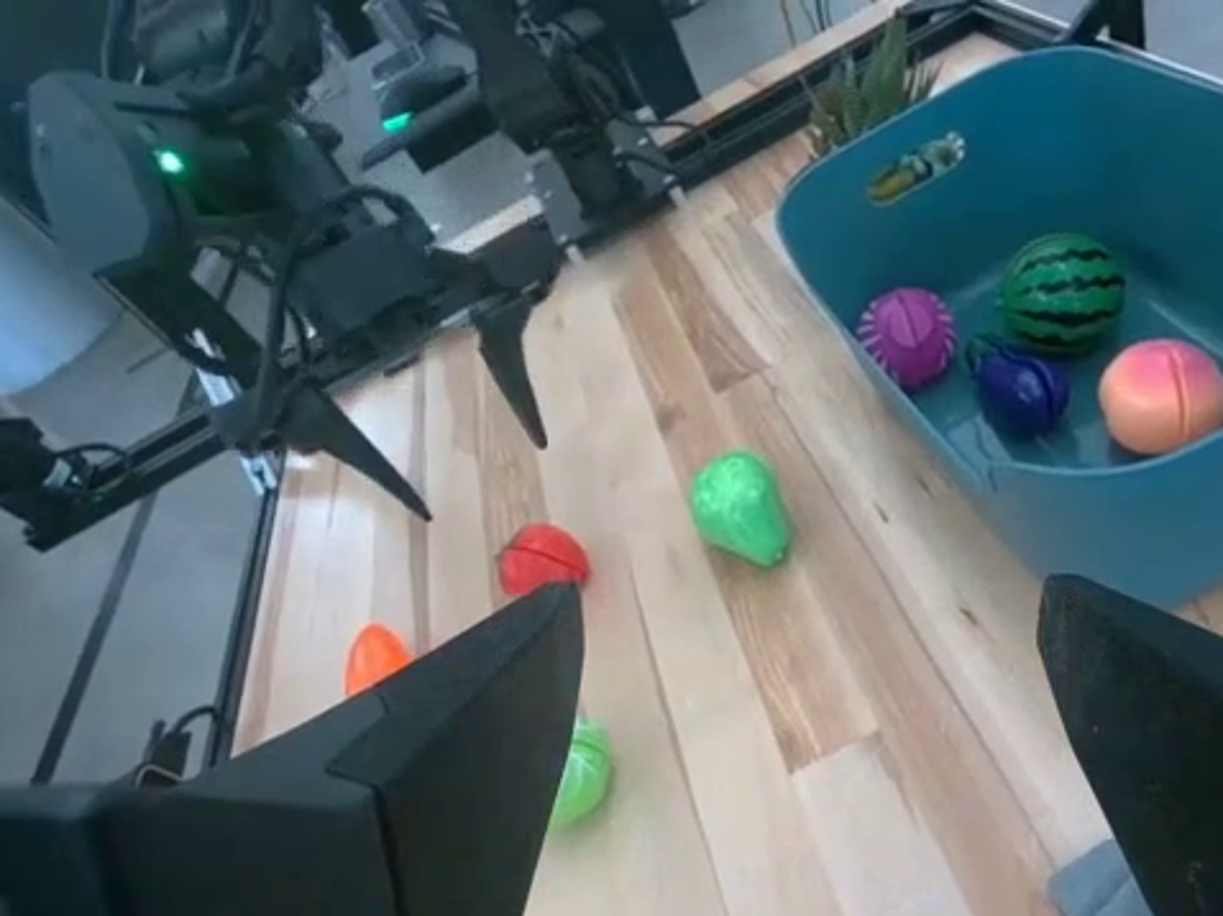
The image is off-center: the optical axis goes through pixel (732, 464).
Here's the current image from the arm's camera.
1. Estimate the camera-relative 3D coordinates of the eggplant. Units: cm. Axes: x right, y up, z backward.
(14.0, 4.0, -40.8)
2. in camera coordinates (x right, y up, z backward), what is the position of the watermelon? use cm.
(16.4, 9.1, -41.6)
